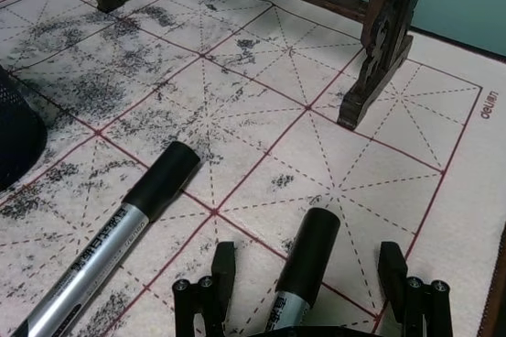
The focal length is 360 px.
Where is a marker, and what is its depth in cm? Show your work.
Position in the image: (145, 202)
Opposite edges: (87, 246), (113, 268)
Span in pixels = √((113 − 87)² + (268 − 246)²) = 34 px
Actual span ≈ 1.6 cm
Depth = focal length × actual span ÷ span in pixels = 360 × 1.6 ÷ 34 = 16.9 cm
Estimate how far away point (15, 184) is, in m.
0.203
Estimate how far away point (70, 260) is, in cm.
17.6
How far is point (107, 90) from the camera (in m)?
0.257
